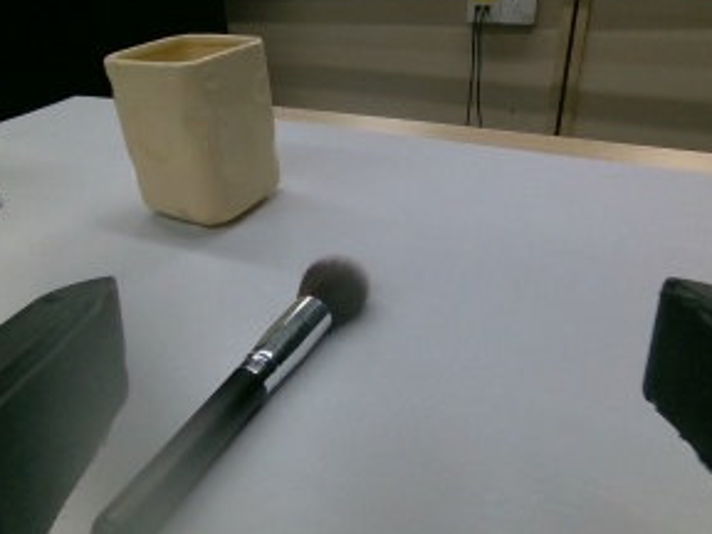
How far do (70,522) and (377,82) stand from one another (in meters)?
1.592

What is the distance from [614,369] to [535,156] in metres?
0.240

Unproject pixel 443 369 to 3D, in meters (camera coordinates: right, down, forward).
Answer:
(0.038, 0.045, 0.237)

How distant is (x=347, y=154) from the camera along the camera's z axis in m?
0.456

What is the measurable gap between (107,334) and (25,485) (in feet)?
0.080

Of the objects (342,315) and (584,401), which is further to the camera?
(342,315)

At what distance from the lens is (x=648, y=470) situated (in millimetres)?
192

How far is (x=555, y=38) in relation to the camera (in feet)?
4.531

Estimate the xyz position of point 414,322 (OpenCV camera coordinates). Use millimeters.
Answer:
(28, 27, 265)

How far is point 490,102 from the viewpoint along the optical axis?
4.987 ft

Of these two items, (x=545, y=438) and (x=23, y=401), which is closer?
(x=23, y=401)

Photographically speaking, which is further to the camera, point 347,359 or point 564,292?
point 564,292

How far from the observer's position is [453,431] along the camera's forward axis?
0.209m

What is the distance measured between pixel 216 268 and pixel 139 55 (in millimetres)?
157

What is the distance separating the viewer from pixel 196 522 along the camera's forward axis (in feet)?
0.597

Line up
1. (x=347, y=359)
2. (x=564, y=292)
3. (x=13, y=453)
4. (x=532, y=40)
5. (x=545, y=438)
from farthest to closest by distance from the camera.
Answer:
(x=532, y=40)
(x=564, y=292)
(x=347, y=359)
(x=545, y=438)
(x=13, y=453)

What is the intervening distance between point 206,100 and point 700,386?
0.954 ft

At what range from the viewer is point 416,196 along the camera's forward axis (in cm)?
38.1

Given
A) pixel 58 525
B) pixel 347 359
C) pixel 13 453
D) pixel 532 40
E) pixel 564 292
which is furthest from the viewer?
pixel 532 40

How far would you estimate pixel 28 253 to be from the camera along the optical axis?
34.2 cm

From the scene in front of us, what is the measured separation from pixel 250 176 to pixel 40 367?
0.305 m

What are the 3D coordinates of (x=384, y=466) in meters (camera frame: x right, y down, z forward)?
(0.010, 0.073, 0.198)

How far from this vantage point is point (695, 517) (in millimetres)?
176
